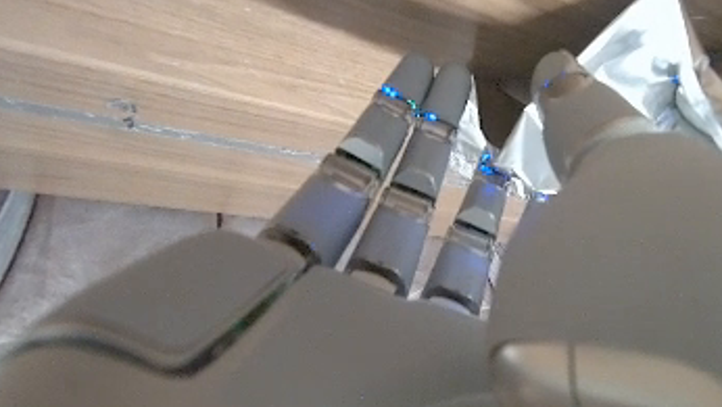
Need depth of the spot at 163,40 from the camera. 20.8cm
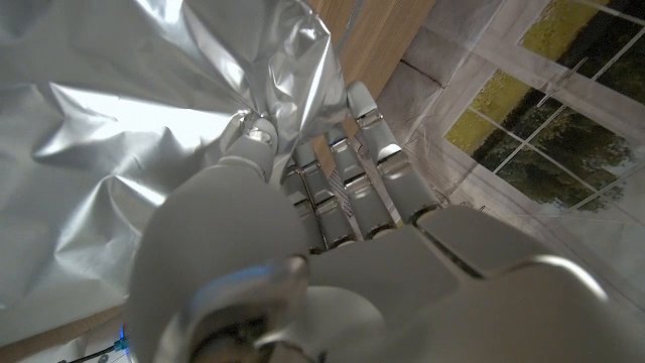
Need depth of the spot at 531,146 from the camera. 43.6cm
